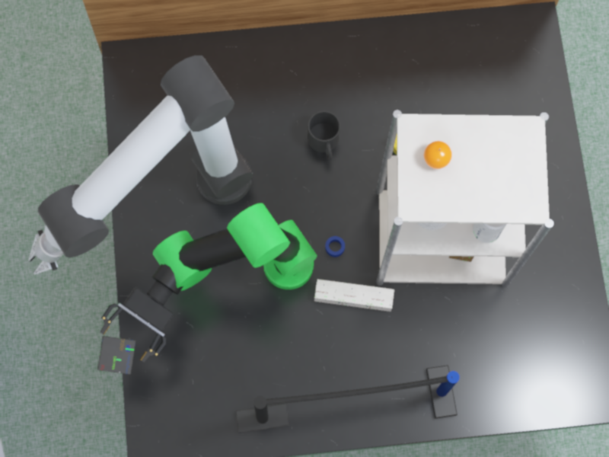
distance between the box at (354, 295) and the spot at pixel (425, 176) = 1.8 feet
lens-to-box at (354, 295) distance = 10.1 feet
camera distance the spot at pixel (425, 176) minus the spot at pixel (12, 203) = -3.9 feet
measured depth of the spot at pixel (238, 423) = 9.8 feet
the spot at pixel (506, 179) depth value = 8.6 feet
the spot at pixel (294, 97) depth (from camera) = 10.7 feet
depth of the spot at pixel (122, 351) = 9.2 feet
